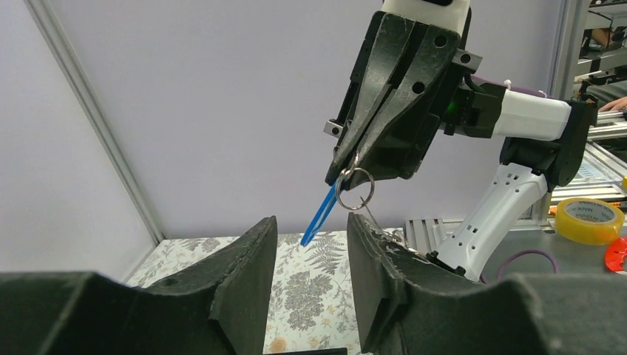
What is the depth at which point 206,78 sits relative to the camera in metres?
0.711

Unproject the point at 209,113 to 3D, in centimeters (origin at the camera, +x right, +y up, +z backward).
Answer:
(-25.0, 16.0, -75.2)

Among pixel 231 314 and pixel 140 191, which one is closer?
pixel 231 314

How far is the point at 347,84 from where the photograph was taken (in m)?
0.673

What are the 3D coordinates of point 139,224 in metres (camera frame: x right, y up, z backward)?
(-0.509, -0.126, -0.914)

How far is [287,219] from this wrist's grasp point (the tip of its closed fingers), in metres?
0.728

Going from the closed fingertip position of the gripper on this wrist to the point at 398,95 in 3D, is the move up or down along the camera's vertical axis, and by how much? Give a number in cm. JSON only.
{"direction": "up", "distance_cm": 7.0}

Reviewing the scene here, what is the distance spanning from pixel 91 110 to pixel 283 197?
520 millimetres

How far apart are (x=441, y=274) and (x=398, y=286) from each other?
18 mm

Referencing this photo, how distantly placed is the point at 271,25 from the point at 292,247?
1.681 ft

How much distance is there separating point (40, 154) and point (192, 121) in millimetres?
316

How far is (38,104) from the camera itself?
66.9 centimetres

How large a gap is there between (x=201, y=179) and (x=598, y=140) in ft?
3.983

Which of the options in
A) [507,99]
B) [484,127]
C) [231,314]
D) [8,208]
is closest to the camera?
[231,314]

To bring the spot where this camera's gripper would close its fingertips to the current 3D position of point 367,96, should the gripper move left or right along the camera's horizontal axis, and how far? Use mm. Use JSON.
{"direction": "right", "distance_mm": 34}

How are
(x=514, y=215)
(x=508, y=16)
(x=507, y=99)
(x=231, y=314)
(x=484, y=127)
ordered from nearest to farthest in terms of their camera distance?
(x=231, y=314) < (x=484, y=127) < (x=507, y=99) < (x=514, y=215) < (x=508, y=16)

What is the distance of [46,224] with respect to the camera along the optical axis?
2.187ft

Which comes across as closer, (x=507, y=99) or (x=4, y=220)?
(x=507, y=99)

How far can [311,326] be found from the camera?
1.947 feet

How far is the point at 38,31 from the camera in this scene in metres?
0.682

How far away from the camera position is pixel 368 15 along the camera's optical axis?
0.604 m

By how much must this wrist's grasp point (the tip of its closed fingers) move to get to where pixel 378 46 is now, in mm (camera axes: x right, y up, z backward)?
(44, 106, -55)

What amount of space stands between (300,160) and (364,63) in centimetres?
55.8

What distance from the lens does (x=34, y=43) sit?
26.43 inches

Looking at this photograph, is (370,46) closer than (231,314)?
No

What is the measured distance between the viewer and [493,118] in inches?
12.75

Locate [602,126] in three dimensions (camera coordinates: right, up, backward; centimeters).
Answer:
(95.2, 17.9, -104.2)
